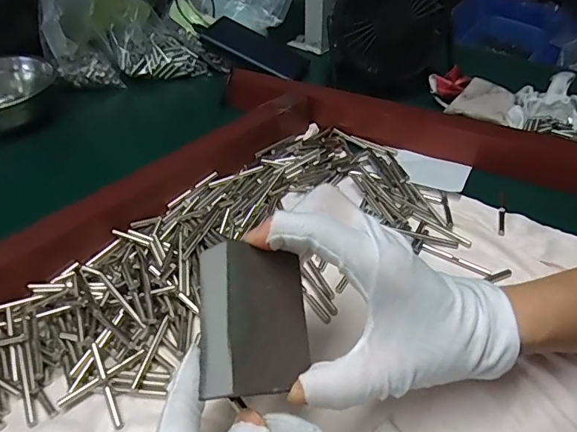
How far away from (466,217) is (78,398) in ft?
1.008

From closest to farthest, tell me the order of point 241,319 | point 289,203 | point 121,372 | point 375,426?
1. point 241,319
2. point 375,426
3. point 121,372
4. point 289,203

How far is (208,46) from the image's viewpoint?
1.868 feet

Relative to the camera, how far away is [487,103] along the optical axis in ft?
1.625

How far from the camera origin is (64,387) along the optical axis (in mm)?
284

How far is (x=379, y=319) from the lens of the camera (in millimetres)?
212

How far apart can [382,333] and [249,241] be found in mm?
76

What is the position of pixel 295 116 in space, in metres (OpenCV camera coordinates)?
(0.007, -0.101, 0.464)

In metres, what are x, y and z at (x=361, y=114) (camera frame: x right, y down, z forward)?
(0.075, -0.103, 0.461)

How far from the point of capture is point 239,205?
1.296 feet

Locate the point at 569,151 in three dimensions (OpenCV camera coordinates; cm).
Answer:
(24.8, -5.7, 39.2)

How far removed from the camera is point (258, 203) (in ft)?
1.303

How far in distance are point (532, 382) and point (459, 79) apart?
1.164 ft

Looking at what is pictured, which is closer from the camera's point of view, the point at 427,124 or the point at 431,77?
the point at 427,124

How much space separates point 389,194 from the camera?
399mm

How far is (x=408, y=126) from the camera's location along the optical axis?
1.437 feet

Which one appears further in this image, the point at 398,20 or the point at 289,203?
the point at 398,20

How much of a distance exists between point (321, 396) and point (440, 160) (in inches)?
11.91

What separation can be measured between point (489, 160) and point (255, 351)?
1.028 ft

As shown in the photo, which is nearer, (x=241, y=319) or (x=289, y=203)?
(x=241, y=319)

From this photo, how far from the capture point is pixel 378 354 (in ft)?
0.692

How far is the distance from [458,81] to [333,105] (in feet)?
0.508

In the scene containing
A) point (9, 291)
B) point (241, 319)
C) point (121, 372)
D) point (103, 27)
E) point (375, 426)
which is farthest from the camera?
point (103, 27)
